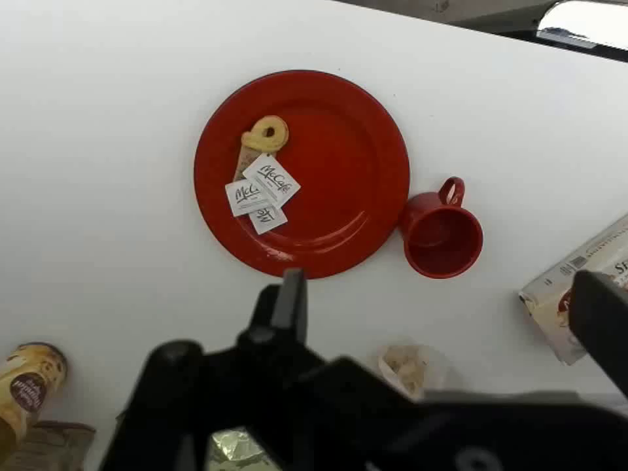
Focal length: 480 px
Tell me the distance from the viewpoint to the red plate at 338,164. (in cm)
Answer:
59.8 centimetres
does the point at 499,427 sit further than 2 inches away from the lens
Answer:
yes
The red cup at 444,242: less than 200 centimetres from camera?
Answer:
yes
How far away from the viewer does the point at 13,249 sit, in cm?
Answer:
64.2 centimetres
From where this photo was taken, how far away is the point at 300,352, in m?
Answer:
0.110 metres
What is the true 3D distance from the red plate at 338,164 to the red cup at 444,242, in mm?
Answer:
173 millimetres
